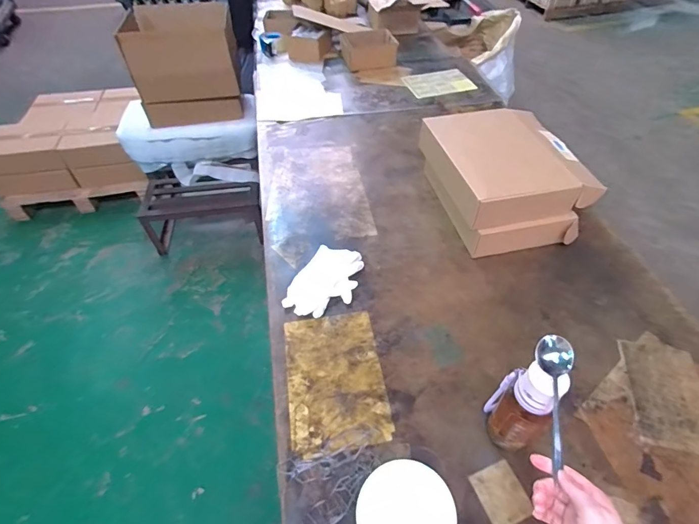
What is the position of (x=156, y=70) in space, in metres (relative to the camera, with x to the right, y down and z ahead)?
(-0.757, -0.758, 1.609)

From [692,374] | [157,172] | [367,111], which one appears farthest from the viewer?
[157,172]

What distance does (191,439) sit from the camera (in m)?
1.446

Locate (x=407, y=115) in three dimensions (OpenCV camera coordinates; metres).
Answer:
(0.204, -0.505, 1.357)

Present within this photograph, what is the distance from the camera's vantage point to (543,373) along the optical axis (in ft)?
1.704

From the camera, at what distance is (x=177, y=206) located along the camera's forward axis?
80.48 inches

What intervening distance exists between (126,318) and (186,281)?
0.290 meters

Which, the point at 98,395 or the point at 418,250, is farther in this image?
the point at 98,395

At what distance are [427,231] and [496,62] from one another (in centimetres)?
142.0

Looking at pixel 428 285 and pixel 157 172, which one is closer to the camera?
pixel 428 285

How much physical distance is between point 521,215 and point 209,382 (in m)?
1.308

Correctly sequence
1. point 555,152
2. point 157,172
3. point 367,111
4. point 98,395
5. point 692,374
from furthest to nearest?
point 157,172, point 98,395, point 367,111, point 555,152, point 692,374

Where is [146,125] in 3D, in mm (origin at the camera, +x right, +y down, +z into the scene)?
(-887, -599, 1790)

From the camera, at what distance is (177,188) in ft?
6.826

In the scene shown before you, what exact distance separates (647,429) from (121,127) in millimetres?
2124

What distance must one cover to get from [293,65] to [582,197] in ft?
4.221

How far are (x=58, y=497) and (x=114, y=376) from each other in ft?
1.359

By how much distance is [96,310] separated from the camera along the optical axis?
71.65 inches

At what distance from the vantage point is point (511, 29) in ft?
6.445

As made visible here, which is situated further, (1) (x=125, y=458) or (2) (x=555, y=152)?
(1) (x=125, y=458)

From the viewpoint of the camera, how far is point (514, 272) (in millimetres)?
911

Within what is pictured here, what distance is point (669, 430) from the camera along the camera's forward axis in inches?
26.34

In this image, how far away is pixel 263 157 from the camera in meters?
1.244
